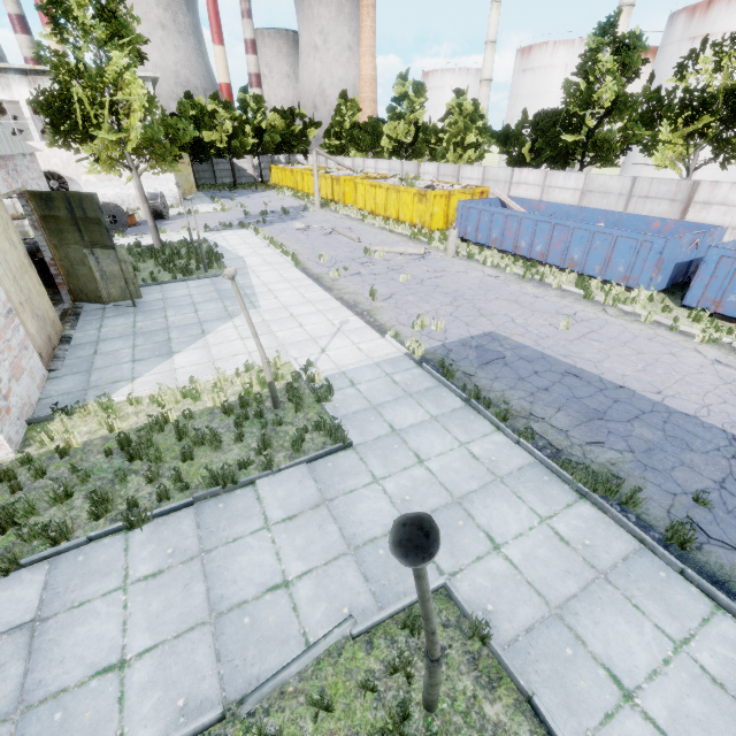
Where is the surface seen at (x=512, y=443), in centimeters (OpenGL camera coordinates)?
(296, -155, -756)

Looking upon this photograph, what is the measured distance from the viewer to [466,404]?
28.5 feet

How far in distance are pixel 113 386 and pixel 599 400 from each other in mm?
12012

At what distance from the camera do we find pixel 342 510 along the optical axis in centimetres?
619

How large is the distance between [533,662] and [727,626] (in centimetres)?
266

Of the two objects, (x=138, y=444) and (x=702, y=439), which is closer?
(x=138, y=444)

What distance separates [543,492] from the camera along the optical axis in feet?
21.3

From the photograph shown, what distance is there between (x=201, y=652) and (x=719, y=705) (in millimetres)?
5864

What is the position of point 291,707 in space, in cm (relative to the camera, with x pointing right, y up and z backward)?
(-84, -371, -402)

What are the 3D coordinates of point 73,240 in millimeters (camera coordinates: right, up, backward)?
(-10132, 4365, -12641)

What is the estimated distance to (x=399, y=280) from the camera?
1634 centimetres

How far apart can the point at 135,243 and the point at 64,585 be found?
21526 millimetres

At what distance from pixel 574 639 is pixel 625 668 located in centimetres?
54

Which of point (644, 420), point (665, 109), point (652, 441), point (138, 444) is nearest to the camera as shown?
point (138, 444)

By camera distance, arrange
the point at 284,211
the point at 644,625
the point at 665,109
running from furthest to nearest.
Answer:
the point at 284,211 > the point at 665,109 > the point at 644,625

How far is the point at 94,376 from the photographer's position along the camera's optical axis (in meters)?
9.74

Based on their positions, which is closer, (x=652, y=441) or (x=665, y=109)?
(x=652, y=441)

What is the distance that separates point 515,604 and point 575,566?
1166 mm

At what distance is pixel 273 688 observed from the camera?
13.4 ft

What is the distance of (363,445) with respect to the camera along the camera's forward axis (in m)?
7.51

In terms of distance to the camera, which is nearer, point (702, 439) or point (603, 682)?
point (603, 682)

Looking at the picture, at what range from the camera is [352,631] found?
178 inches

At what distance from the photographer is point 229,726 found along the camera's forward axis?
12.8 ft
